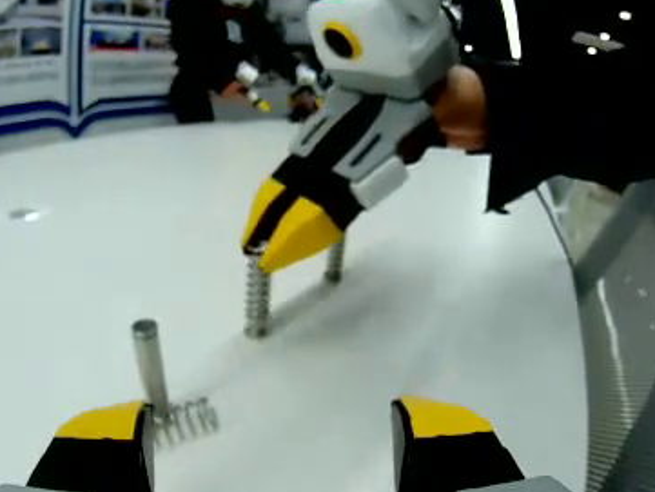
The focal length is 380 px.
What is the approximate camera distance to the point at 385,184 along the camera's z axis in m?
0.206

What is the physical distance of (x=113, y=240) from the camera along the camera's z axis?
1.130 feet

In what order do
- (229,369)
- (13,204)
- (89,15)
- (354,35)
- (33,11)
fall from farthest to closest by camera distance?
(89,15)
(33,11)
(13,204)
(229,369)
(354,35)

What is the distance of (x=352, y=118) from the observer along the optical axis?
235 mm

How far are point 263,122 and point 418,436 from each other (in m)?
1.477

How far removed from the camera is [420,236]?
17.27 inches

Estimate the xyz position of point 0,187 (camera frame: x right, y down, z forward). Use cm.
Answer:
(-53.2, -9.0, 45.9)

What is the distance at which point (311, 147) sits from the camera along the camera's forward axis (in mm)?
234

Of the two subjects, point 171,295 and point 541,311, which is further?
point 541,311

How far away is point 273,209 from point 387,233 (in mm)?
236

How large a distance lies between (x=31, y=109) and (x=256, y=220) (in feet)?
7.320

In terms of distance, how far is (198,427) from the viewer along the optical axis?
169 mm

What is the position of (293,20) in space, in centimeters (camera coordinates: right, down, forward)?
(-23.4, -190.7, 286.9)

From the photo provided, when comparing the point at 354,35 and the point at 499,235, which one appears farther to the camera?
the point at 499,235

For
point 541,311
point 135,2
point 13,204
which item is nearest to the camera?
point 541,311

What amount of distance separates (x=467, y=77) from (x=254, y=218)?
16.5 cm

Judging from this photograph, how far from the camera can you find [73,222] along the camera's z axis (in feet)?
1.225

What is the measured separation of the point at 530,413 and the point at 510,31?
14.593ft

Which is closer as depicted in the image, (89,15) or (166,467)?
(166,467)

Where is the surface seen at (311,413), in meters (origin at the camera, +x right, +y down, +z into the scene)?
(-0.006, 0.088, 0.189)

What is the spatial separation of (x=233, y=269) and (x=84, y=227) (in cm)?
19.3

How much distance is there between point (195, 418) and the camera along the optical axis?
0.173 meters

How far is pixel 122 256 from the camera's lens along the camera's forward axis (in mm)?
318
